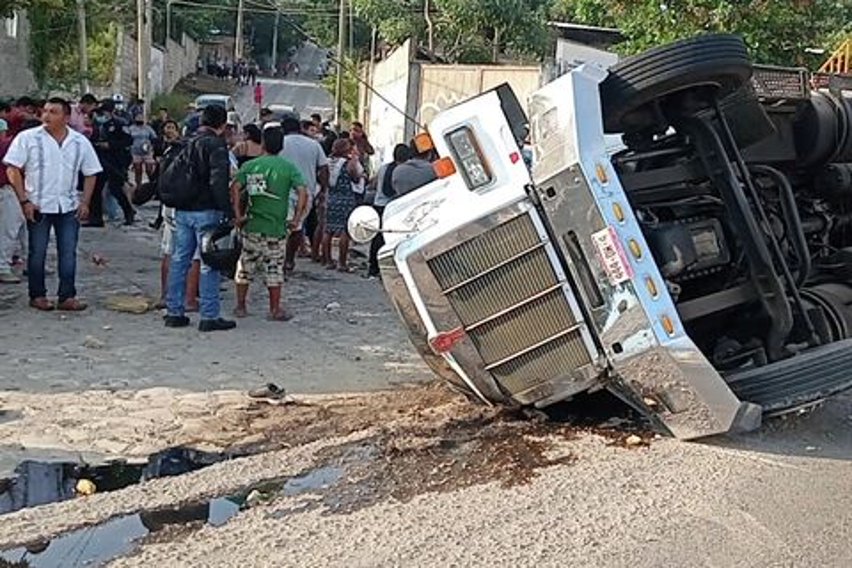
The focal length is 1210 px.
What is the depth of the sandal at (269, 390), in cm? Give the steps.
Opposite edges: (248, 391), (285, 391)
Actual size ≈ 21.8 cm
Apparent size = 285 - 248 = 37 px
Depth = focal length * actual size / apparent size = 1210 * 21.8 / 37 = 712.9 cm
